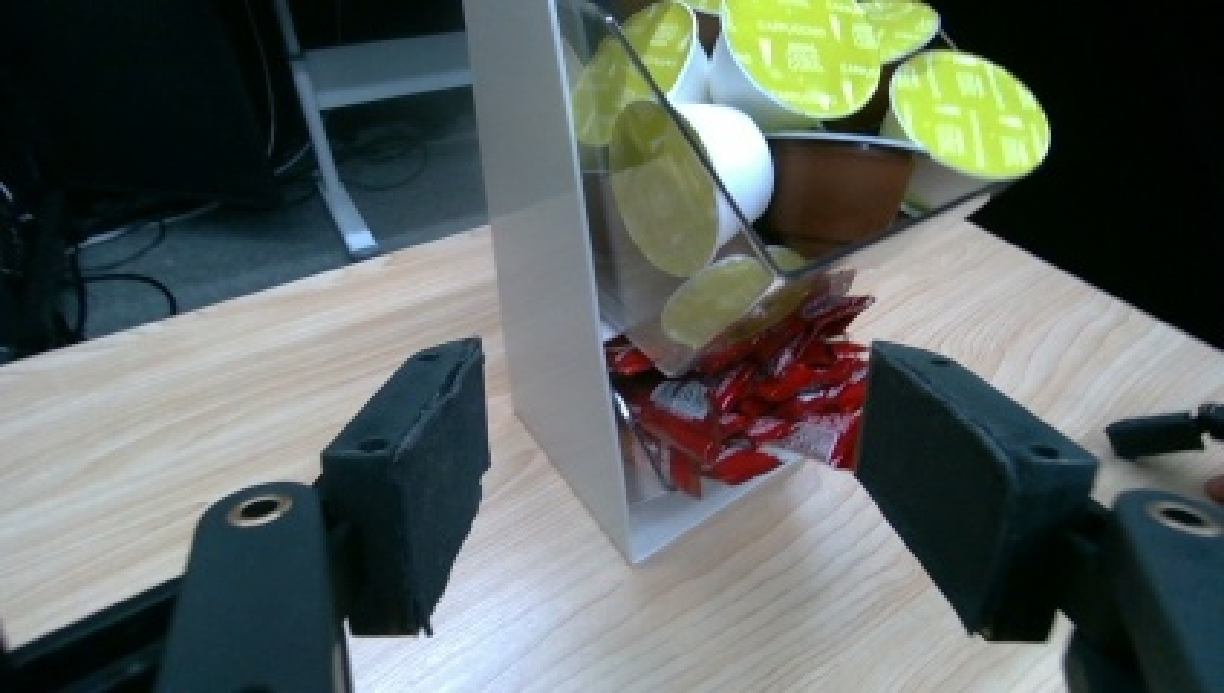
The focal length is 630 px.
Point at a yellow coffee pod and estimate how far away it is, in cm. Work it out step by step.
Location: (965, 114)
Opposite edges: (893, 76), (1045, 152)
Size in the image = √((1045 - 893)² + (152 - 76)²) = 170 px
True size ≈ 5.4 cm
Distance = focal length · true size / size in the image = 630 · 5.4 / 170 = 20.0 cm
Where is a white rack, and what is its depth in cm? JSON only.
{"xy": [359, 73], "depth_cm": 165.4}
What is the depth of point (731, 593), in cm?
30.5
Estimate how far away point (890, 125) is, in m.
0.199
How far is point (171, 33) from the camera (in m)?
1.263
